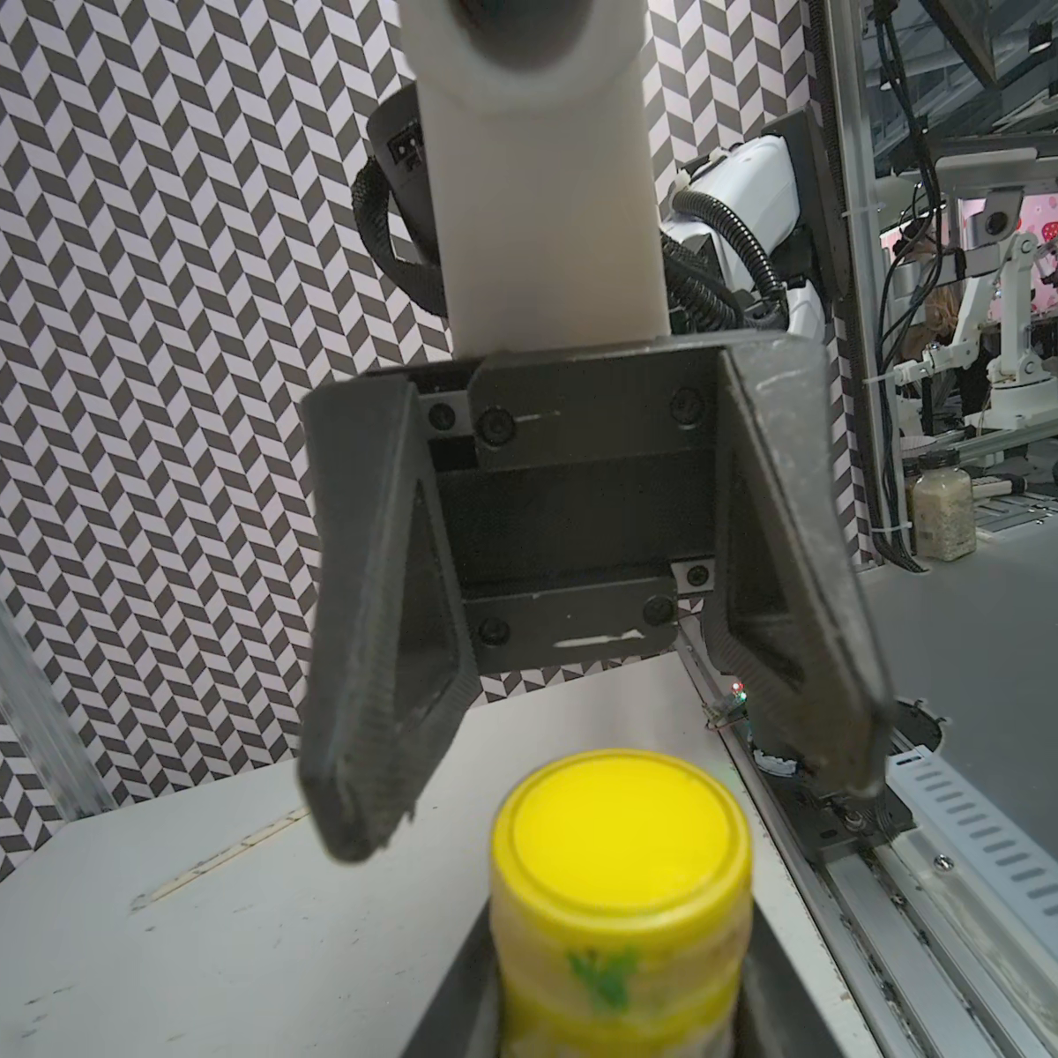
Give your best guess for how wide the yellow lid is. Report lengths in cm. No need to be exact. 3 centimetres
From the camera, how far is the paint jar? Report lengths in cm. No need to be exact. 6 centimetres
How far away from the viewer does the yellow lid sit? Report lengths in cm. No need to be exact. 7 centimetres
